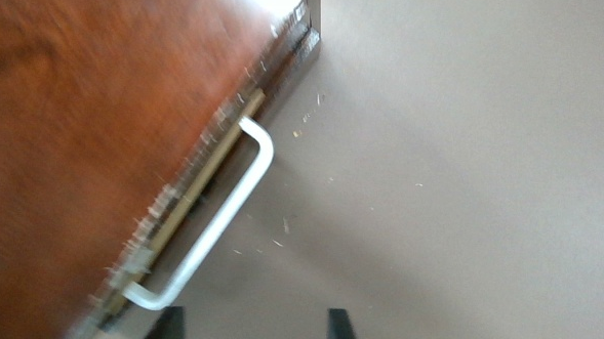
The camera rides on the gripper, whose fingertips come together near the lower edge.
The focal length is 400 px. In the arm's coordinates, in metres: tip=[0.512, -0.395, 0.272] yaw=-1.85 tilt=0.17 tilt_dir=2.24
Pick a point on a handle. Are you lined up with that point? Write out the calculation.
Handle: pixel (216, 226)
Going straight down, the gripper lands at: (295, 179)
Offset right in the image ≈ -0.045 m
Offset up in the image ≈ 0.003 m
Image right, in the arm's axes = (cos(yaw), sin(yaw)) = (cos(-1.85), sin(-1.85)) = (-0.276, -0.961)
Image up, in the arm's axes = (-sin(yaw), cos(yaw)) = (0.961, -0.276)
Move = offset right × image right + offset up × image up = -0.045 × (-0.276, -0.961) + 0.003 × (0.961, -0.276) = (0.015, 0.042) m
Target = tip + move = (0.512, -0.395) + (0.015, 0.042) = (0.527, -0.353) m
Length of the move = √(0.015² + 0.042²) = 0.045 m
Lined up (within 0.02 m)? 0.045 ≥ 0.02, so no
